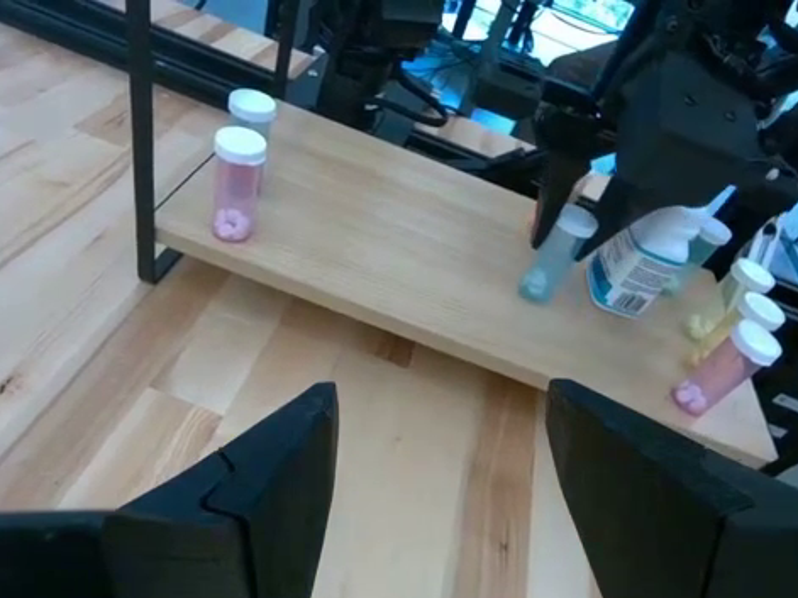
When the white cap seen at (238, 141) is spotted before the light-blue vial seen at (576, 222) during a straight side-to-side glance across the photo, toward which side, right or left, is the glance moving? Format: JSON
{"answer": "right"}

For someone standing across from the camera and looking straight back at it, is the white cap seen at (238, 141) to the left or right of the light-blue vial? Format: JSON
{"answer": "right"}

